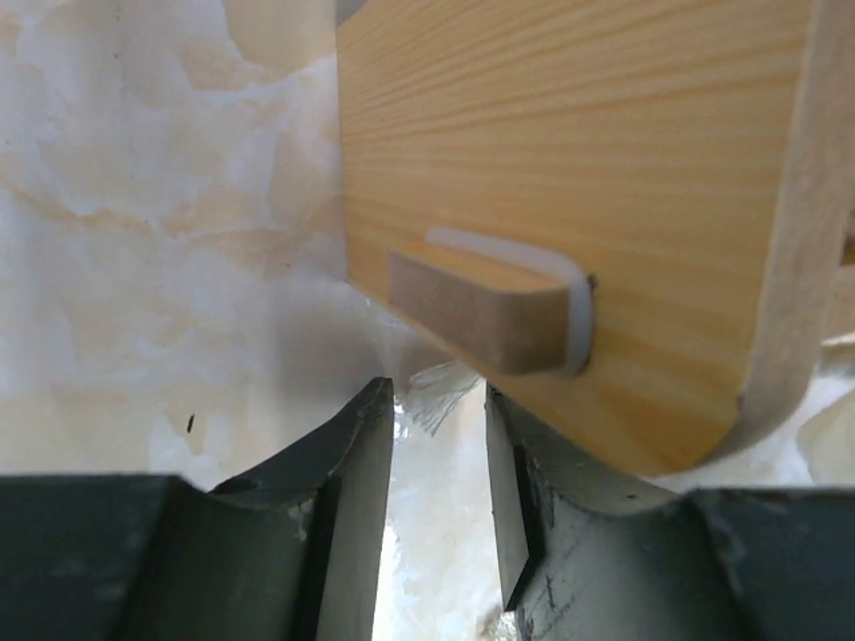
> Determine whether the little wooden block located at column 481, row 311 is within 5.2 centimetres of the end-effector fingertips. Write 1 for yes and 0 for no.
0
